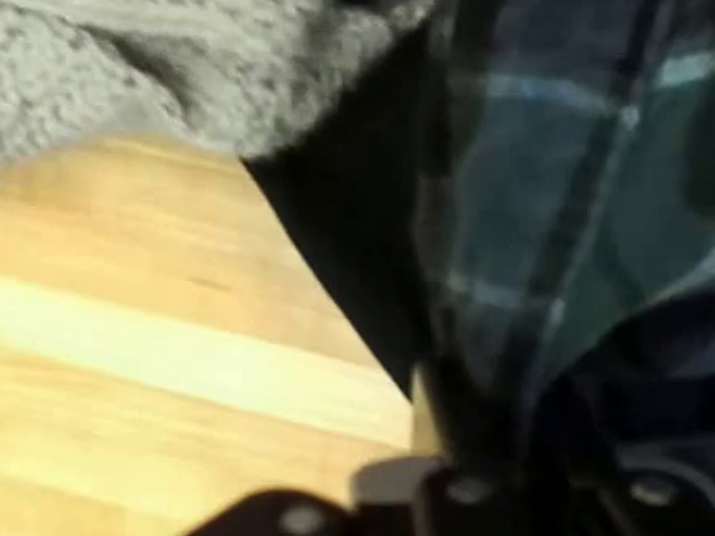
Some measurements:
In camera coordinates, the surface at (x=333, y=95) has a depth of 28 centimetres.
Measured from the camera, the farther of the surface at (x=354, y=514) and the surface at (x=186, y=387) is the surface at (x=186, y=387).
As for the surface at (x=497, y=360) and the surface at (x=139, y=35), the farther away is the surface at (x=139, y=35).
The z-distance from the camera to the surface at (x=338, y=129) is 29 centimetres.
By my estimate, the surface at (x=271, y=8) is 27 centimetres from the camera.
